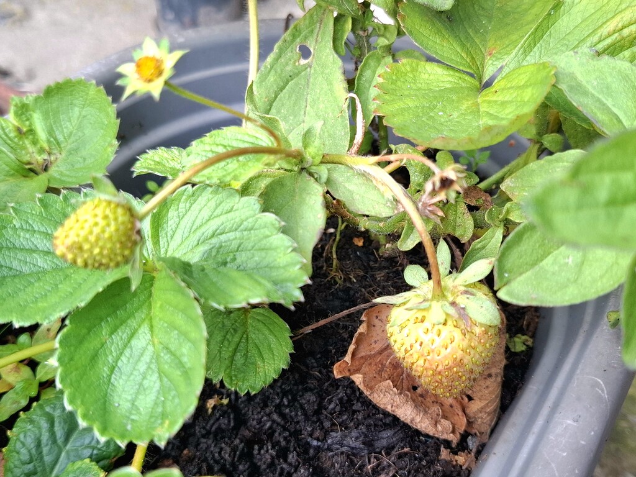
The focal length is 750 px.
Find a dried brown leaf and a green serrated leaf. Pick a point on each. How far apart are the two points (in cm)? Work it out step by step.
Dried brown leaf: pixel (408, 390), depth ≈ 21.8 cm
Green serrated leaf: pixel (458, 103), depth ≈ 18.8 cm
Offset across the image ≈ 7.9 cm
Depth offset = 21.8 - 18.8 = 3.0 cm
Straight-line distance = sqrt(offset across the image^2 + depth offset^2) = sqrt(7.9^2 + 3.0^2) = 8.5 cm
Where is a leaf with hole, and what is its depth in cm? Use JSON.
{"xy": [306, 82], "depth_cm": 21.8}
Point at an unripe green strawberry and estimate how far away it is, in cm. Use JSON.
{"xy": [441, 344], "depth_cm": 18.2}
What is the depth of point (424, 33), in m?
0.199
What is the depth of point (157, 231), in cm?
19.1
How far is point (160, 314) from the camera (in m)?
0.179
